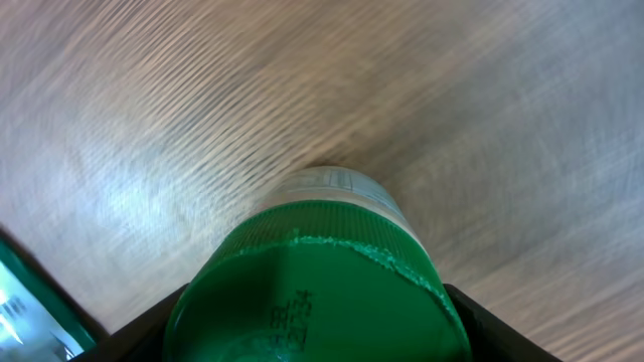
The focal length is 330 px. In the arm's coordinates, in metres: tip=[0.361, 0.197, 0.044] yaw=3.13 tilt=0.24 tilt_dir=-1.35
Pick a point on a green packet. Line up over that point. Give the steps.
Green packet: pixel (45, 336)
Where the gripper would land: (325, 233)
Offset right in the image: about -0.135 m
Offset up in the image: about -0.054 m
Image right, in the arm's axes = (cos(yaw), sin(yaw)) = (cos(3.13), sin(3.13)) = (-1.000, 0.012)
Image up, in the arm's axes = (-sin(yaw), cos(yaw)) = (-0.012, -1.000)
Move = offset right * image right + offset up * image up = -0.135 * (-1.000, 0.012) + (-0.054) * (-0.012, -1.000) = (0.136, 0.052) m
Target = tip + move = (0.361, 0.197) + (0.136, 0.052) = (0.497, 0.249) m
Distance to move = sqrt(0.136^2 + 0.052^2) = 0.146 m
Lined up before the move (within 0.02 m)? 0.146 >= 0.02, so no
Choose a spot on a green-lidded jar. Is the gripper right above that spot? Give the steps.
Green-lidded jar: pixel (316, 287)
Where the gripper would land: (325, 233)
Offset right in the image: about 0.002 m
Offset up in the image: about 0.019 m, after correcting for the viewing angle (in raw pixels, the point is below the landing spot)
Image right, in the arm's axes = (cos(yaw), sin(yaw)) = (cos(3.13), sin(3.13)) = (-1.000, 0.012)
Image up, in the arm's axes = (-sin(yaw), cos(yaw)) = (-0.012, -1.000)
Move = offset right * image right + offset up * image up = 0.002 * (-1.000, 0.012) + 0.019 * (-0.012, -1.000) = (-0.002, -0.019) m
Target = tip + move = (0.361, 0.197) + (-0.002, -0.019) = (0.359, 0.178) m
Distance to move = sqrt((-0.002)^2 + (-0.019)^2) = 0.019 m
Lined up (within 0.02 m)? 0.019 < 0.02, so yes
